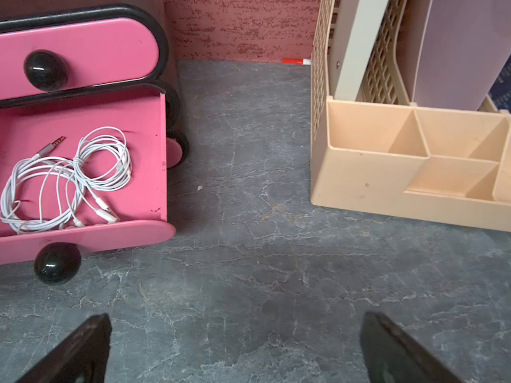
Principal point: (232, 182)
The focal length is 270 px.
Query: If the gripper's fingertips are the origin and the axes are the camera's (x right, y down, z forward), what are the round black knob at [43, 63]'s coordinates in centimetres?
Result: (-14.6, -13.2, 11.4)
